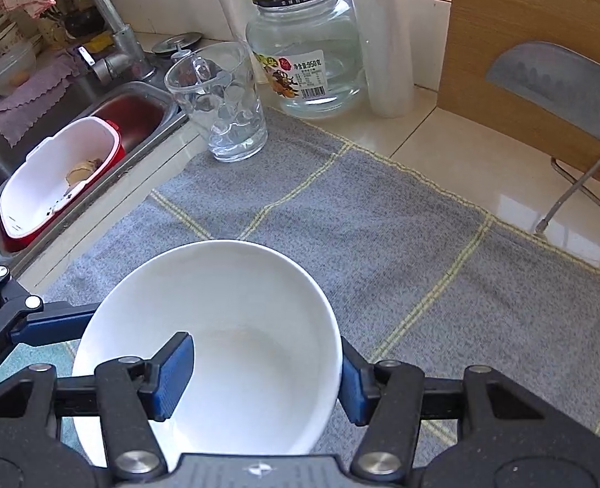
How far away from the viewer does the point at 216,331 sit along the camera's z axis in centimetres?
16.3

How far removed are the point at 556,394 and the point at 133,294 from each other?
0.245 meters

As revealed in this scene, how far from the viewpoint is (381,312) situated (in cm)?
27.2

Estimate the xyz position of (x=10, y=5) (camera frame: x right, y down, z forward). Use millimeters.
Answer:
(-451, -390, 449)

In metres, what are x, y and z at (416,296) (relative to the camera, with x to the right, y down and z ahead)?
(0.080, 0.036, 0.273)

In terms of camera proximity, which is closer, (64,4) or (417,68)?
(417,68)

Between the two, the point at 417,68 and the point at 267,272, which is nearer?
the point at 267,272

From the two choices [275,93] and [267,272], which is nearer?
[267,272]

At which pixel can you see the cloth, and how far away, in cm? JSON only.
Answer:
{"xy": [384, 223], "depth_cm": 31.0}

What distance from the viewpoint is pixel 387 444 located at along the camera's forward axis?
0.206ft

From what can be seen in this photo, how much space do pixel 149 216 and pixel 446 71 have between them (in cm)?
29.4

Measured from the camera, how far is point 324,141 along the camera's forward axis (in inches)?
15.14

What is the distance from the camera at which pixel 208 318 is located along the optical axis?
0.163 m

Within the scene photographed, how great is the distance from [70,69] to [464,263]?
96.6 cm

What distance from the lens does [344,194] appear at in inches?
13.52

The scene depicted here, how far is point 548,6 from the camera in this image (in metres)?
0.201

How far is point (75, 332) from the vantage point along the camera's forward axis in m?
0.155

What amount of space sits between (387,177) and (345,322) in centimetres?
13.3
